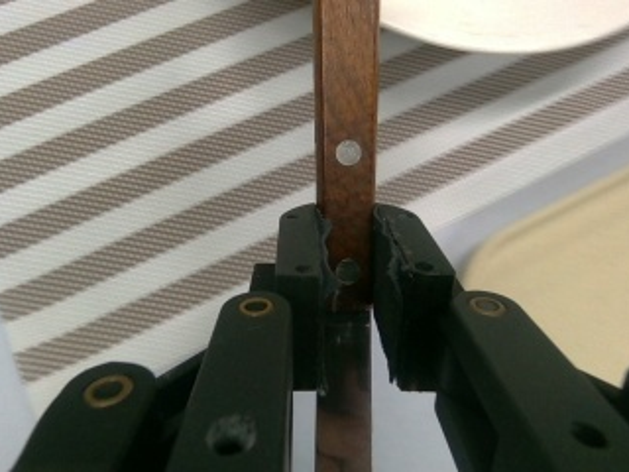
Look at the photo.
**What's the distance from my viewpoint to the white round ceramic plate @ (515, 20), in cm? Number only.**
15.1

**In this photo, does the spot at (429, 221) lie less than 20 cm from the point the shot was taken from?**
Yes.

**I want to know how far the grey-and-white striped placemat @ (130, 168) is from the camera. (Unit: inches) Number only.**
6.3

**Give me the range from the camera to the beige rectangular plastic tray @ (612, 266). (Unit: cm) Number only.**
17.5

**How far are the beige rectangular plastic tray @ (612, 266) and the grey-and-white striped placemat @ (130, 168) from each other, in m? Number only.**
0.194

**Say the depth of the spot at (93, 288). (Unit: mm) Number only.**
152

